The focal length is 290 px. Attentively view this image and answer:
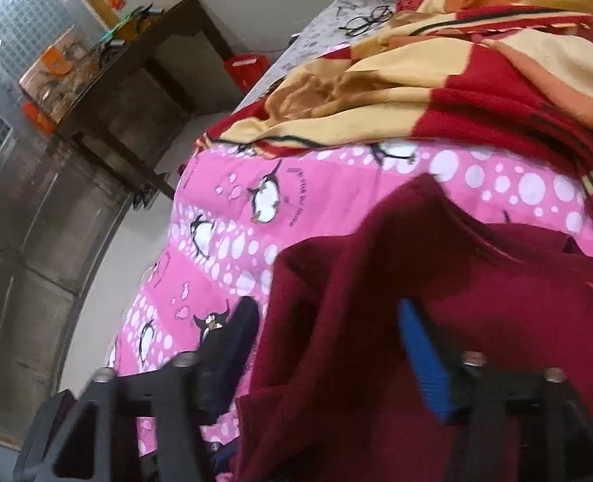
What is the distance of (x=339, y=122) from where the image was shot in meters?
0.221

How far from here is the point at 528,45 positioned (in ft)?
0.443

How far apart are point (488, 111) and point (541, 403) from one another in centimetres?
17.5

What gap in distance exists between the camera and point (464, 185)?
0.159 m

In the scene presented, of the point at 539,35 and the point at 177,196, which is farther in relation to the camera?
the point at 177,196

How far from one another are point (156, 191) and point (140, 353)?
5.198ft

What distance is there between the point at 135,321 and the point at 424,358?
0.365 metres

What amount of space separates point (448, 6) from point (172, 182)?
1.688m

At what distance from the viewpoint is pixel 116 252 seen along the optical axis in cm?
167.3

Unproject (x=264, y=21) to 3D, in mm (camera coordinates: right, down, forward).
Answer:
(-186, -1023, 1099)

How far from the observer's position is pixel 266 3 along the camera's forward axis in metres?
0.989

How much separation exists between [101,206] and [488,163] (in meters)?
2.317

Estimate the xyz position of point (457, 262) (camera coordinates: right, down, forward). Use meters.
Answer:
(0.081, 0.012, 0.132)

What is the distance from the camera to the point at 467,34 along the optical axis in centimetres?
20.0

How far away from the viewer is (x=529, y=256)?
0.364ft

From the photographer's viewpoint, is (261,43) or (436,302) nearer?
(436,302)

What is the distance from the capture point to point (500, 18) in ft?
0.574

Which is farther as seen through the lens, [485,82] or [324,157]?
[324,157]

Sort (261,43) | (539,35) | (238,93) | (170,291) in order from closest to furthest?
(539,35) < (170,291) < (261,43) < (238,93)

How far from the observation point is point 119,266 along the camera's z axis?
1560mm

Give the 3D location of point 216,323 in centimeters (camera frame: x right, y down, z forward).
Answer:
(-7.2, 7.3, 25.0)

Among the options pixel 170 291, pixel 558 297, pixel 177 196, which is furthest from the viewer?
pixel 177 196

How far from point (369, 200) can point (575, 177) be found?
0.146 m
